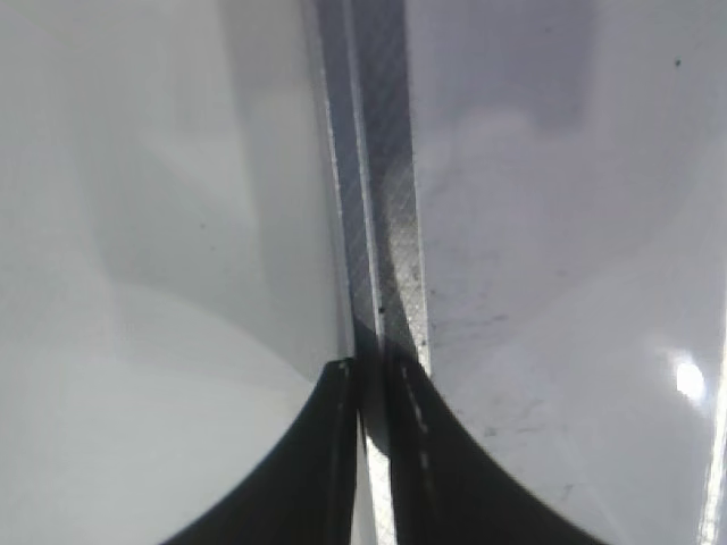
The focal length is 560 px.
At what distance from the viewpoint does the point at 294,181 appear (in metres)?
0.10

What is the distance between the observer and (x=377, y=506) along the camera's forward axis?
0.13 m

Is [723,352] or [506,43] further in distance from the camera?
[723,352]

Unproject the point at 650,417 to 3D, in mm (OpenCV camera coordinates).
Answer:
(68, 39, 133)

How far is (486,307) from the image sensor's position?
4.58 inches

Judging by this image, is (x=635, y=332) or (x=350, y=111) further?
(x=635, y=332)

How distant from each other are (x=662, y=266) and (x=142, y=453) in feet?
0.39

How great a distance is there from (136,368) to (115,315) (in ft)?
0.04

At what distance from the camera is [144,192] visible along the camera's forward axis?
0.333 ft

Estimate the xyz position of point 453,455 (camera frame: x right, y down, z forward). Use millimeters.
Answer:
(13, 29, 81)

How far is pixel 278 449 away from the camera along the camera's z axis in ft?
0.27

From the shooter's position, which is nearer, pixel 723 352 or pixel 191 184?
pixel 191 184

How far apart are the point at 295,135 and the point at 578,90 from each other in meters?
0.05

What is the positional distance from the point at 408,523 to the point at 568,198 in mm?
68

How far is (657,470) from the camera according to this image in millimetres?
139

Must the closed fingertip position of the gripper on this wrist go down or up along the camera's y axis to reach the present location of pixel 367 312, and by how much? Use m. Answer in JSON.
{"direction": "up", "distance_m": 0.023}

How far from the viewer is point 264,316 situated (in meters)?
0.11

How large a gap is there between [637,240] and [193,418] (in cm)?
10.0

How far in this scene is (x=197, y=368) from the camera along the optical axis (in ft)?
0.38

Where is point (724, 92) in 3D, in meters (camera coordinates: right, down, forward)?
(0.070, -0.031, 0.109)

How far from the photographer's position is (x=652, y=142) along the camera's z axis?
110mm

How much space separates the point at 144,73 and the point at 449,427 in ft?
0.25

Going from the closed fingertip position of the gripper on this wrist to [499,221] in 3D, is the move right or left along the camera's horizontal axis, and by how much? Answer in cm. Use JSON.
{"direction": "right", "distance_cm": 2.4}

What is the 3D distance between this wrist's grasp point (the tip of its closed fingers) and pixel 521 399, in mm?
33

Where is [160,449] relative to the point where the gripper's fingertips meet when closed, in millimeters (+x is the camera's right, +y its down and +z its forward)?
(-46, 6, 0)
